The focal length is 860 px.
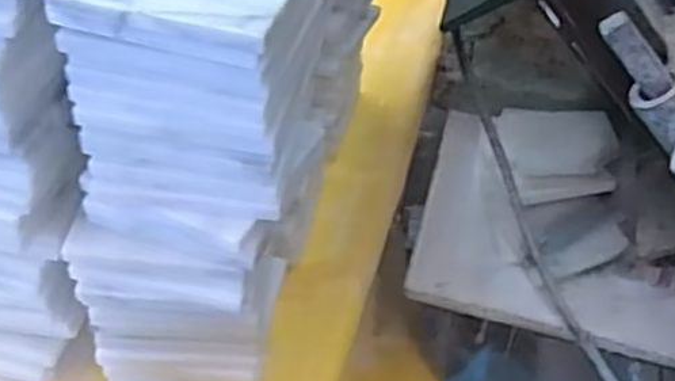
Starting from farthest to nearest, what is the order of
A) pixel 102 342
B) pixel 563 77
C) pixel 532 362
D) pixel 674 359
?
pixel 532 362, pixel 563 77, pixel 674 359, pixel 102 342

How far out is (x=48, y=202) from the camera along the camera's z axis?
506 millimetres

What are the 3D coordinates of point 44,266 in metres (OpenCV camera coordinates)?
(-0.175, 0.045, 0.525)

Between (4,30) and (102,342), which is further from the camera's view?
(102,342)

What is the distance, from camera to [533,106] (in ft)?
2.98

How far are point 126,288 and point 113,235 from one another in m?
0.03

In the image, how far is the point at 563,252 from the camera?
787 mm

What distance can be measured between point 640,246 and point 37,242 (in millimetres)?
518

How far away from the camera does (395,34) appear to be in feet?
2.97

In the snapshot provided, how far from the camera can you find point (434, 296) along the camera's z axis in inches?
30.28

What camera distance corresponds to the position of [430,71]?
87.1 centimetres

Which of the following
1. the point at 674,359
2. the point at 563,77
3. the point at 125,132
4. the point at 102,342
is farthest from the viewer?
the point at 563,77

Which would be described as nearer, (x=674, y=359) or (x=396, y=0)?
(x=674, y=359)

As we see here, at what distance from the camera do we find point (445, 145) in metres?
0.89

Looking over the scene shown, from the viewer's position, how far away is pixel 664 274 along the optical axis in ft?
2.56

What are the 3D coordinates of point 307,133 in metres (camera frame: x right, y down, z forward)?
(-0.017, -0.033, 0.495)

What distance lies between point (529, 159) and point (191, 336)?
424 mm

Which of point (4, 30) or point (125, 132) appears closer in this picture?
point (4, 30)

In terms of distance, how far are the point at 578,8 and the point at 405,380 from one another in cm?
37.0

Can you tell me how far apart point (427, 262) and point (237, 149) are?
0.41 metres

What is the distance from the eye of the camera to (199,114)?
16.39 inches

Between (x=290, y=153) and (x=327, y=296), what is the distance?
22.5cm

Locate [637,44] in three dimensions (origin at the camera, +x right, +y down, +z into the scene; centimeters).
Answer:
(19.8, -9.6, 55.9)
